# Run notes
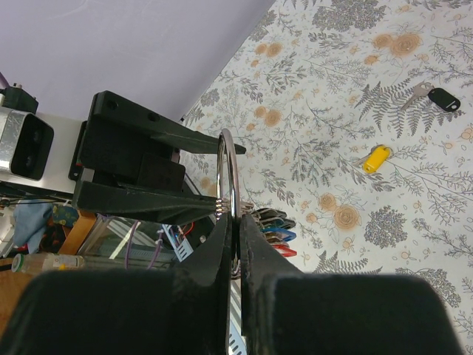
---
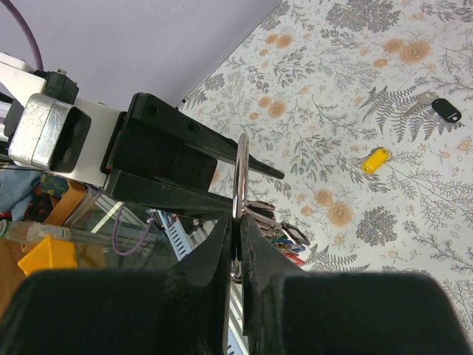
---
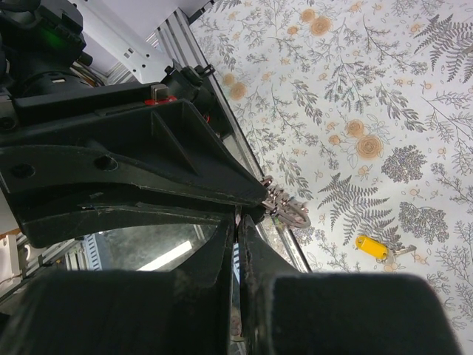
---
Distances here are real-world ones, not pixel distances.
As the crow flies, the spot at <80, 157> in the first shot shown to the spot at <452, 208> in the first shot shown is 44.1 cm.
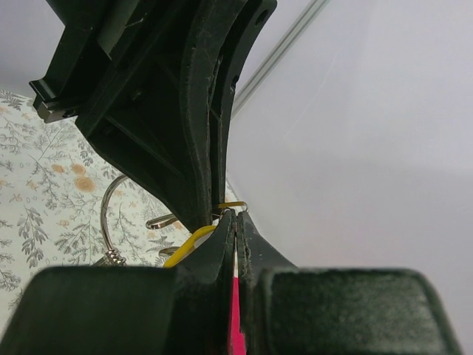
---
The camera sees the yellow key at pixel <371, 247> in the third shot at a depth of 44.4 cm.
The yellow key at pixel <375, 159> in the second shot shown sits 47.0 cm from the camera.
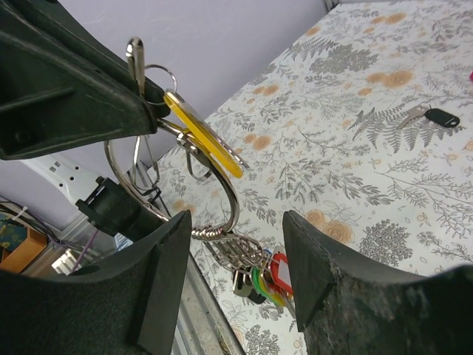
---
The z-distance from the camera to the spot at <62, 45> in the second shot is 61.8 cm.
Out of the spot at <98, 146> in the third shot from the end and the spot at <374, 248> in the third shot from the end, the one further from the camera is the spot at <374, 248> in the third shot from the end.
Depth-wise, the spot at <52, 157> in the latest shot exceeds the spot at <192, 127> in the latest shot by 32.5 cm.
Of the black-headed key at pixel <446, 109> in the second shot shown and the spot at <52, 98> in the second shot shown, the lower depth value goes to the spot at <52, 98> in the second shot shown.
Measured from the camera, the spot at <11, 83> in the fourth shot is 63.3 cm away.
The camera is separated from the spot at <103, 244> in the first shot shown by 94.6 cm.
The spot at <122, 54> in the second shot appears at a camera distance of 69.2 cm.
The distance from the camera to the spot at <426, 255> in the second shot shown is 39.8 cm.
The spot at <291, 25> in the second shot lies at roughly 67.3 cm from the camera.
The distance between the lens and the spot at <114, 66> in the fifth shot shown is 12.3 cm.
